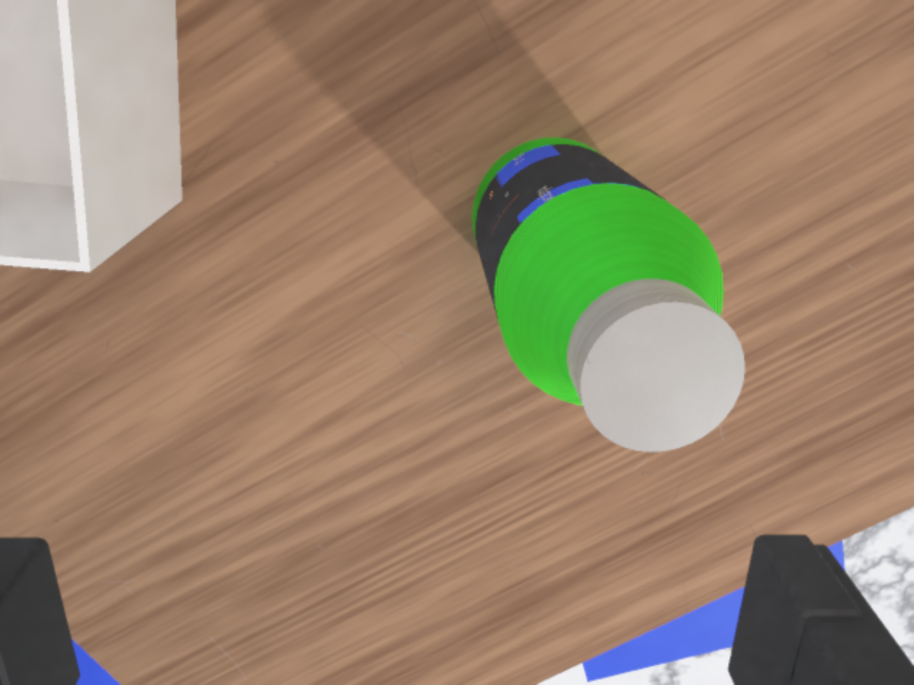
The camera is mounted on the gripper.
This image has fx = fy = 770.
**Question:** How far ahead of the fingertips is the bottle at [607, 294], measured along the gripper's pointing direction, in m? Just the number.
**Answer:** 0.05

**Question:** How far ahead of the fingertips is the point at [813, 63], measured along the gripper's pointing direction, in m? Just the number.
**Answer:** 0.17

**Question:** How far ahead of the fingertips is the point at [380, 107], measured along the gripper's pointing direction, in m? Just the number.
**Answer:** 0.16

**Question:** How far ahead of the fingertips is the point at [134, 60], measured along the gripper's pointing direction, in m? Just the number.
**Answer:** 0.12

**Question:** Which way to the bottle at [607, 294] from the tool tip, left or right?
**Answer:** right

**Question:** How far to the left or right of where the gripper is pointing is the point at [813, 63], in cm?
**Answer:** right: 12

